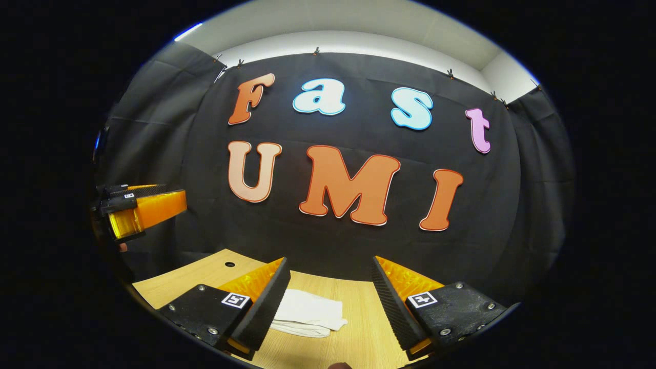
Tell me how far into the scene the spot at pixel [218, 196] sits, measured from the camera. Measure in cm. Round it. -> 75 cm
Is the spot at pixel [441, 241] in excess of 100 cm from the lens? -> no
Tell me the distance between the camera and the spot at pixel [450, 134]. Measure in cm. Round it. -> 56 cm
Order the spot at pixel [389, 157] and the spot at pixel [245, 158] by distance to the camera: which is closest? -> the spot at pixel [389, 157]
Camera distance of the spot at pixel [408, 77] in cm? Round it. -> 56 cm
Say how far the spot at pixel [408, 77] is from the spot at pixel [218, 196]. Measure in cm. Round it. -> 122 cm
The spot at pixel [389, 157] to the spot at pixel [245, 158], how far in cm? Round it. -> 65 cm
